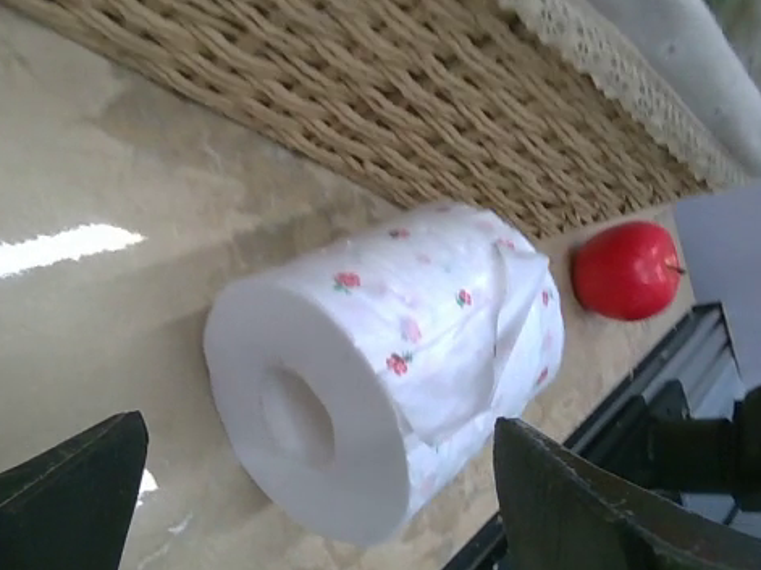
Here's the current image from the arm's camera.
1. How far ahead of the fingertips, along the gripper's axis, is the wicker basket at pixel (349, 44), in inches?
6.5 in
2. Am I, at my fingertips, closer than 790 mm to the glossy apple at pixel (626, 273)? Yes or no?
yes
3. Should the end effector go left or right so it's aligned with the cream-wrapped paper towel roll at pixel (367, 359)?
right
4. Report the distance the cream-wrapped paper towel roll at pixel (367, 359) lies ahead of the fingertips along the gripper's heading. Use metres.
0.043 m
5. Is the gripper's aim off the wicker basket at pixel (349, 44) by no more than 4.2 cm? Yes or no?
yes
